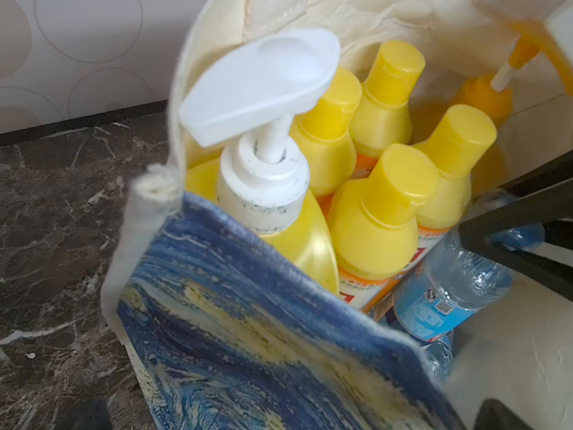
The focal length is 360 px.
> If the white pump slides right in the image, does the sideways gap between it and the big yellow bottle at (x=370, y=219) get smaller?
yes
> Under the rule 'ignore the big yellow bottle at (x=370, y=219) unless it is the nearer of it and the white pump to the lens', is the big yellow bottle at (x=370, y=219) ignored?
yes
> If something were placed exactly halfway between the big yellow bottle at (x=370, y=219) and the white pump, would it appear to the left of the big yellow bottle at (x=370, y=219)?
yes
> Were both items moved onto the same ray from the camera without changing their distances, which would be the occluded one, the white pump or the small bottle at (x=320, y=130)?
the small bottle
